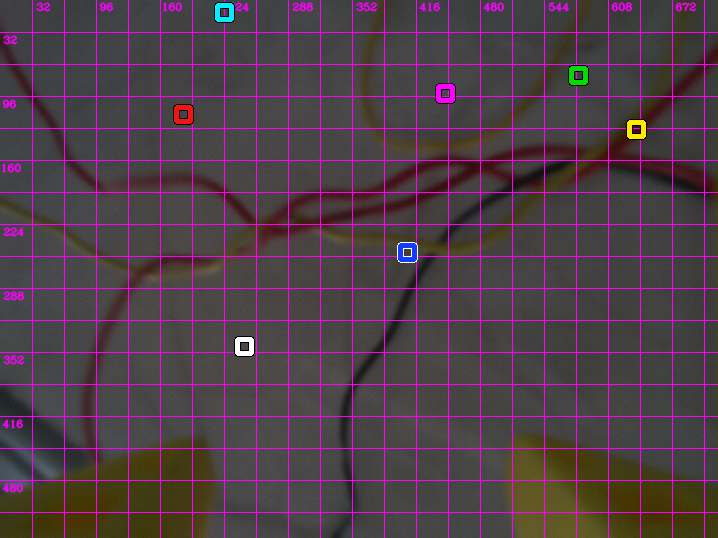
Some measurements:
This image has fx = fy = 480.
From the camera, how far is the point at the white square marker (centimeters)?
20.1

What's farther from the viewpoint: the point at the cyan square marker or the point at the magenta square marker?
point at the cyan square marker

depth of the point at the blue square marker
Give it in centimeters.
16.9

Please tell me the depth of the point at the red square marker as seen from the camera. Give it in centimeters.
21.3

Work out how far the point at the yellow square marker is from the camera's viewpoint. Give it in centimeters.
13.8

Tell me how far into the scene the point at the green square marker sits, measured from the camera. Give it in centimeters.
14.4

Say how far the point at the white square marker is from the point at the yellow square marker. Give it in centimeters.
15.9

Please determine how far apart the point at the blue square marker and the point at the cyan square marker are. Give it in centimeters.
12.9

